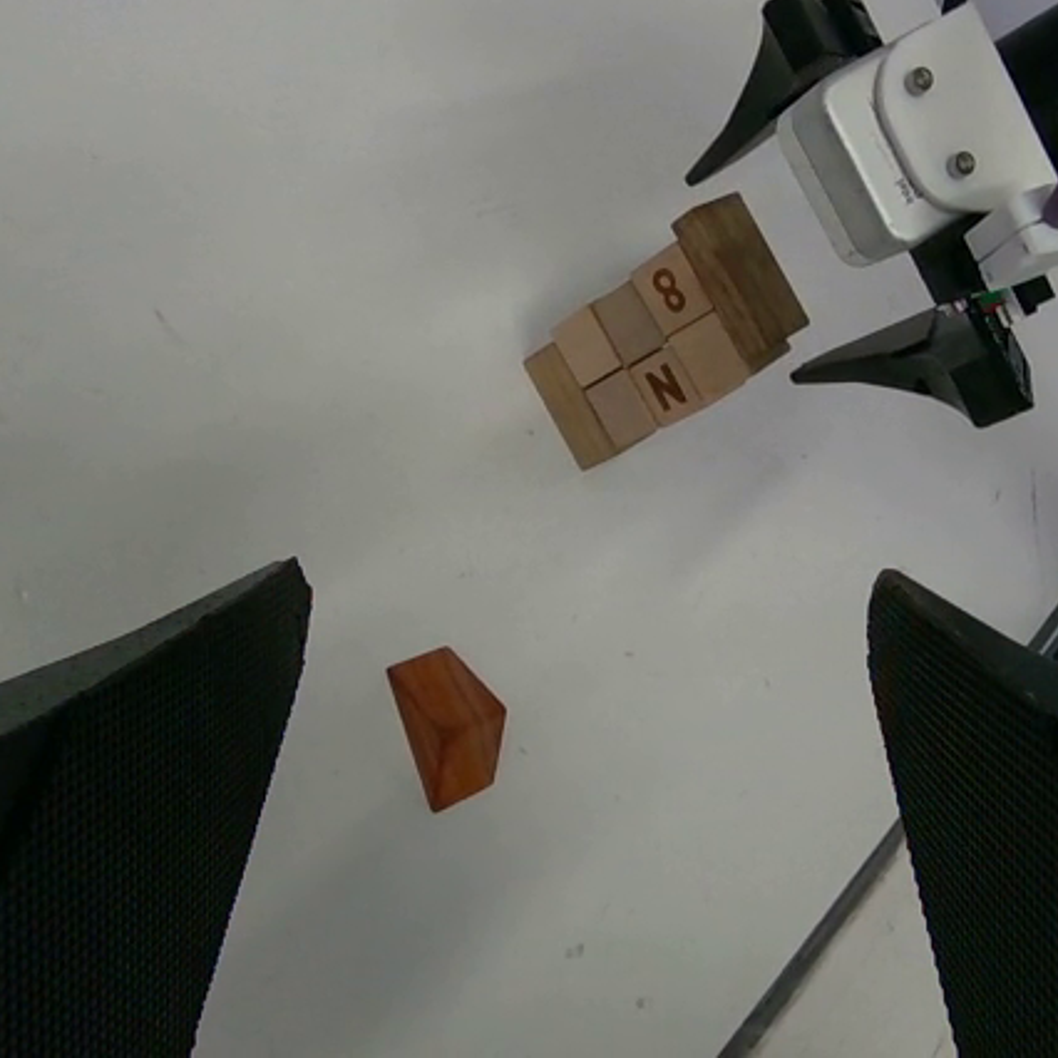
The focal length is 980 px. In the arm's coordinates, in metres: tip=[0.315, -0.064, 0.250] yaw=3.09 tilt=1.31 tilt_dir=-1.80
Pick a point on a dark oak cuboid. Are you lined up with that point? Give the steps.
Dark oak cuboid: at (709, 311)
Going straight down, the gripper lands at: (203, 724)
Gap right in the image ≈ 0.135 m
Gap up in the image ≈ 0.155 m
Image right, in the arm's axes = (cos(yaw), sin(yaw)) = (cos(3.09), sin(3.09)) = (-0.999, 0.052)
Image up, in the arm's axes = (-sin(yaw), cos(yaw)) = (-0.052, -0.999)
Move = gap right × image right + gap up × image up = 0.135 × (-0.999, 0.052) + 0.155 × (-0.052, -0.999) = (-0.143, -0.148) m
Target = tip + move = (0.315, -0.064) + (-0.143, -0.148) = (0.172, -0.212) m
Length of the move = √((-0.143)² + (-0.148)²) = 0.206 m
Lined up (within 0.02 m)? 0.206 ≥ 0.02, so no
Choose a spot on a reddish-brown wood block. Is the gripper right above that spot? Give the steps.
Reddish-brown wood block: at (455, 716)
Going straight down, the gripper lands at: (203, 724)
Gap right in the image ≈ 0.086 m
Gap up in the image ≈ 0.007 m
Image right, in the arm's axes = (cos(yaw), sin(yaw)) = (cos(3.09), sin(3.09)) = (-0.999, 0.052)
Image up, in the arm's axes = (-sin(yaw), cos(yaw)) = (-0.052, -0.999)
Move = gap right × image right + gap up × image up = 0.086 × (-0.999, 0.052) + 0.007 × (-0.052, -0.999) = (-0.086, -0.003) m
Target = tip + move = (0.315, -0.064) + (-0.086, -0.003) = (0.229, -0.067) m
Length of the move = √((-0.086)² + (-0.003)²) = 0.086 m
Lined up (within 0.02 m)? 0.086 ≥ 0.02, so no
